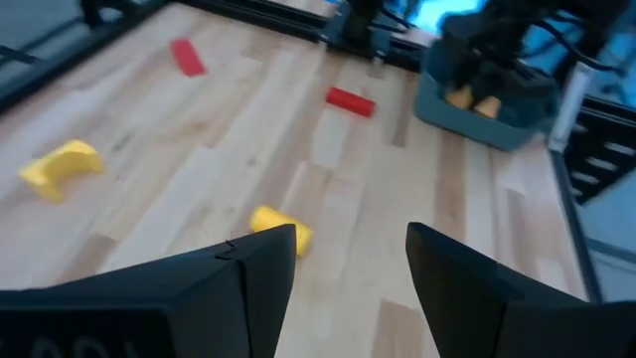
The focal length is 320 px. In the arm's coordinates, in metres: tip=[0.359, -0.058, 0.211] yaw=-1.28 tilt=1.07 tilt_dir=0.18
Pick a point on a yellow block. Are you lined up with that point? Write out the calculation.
Yellow block: at (76, 158)
Where the gripper would land if lowered straight down: below the image
Offset right in the image: about -0.245 m
Offset up in the image: about 0.189 m
Image right, in the arm's axes = (cos(yaw), sin(yaw)) = (cos(-1.28), sin(-1.28)) = (0.287, -0.958)
Image up, in the arm's axes = (-sin(yaw), cos(yaw)) = (0.958, 0.287)
Move = offset right * image right + offset up * image up = -0.245 * (0.287, -0.958) + 0.189 * (0.958, 0.287) = (0.111, 0.289) m
Target = tip + move = (0.359, -0.058) + (0.111, 0.289) = (0.470, 0.231) m
Distance to move = sqrt(0.111^2 + 0.289^2) = 0.310 m
Lined up (within 0.02 m)? 0.310 >= 0.02, so no
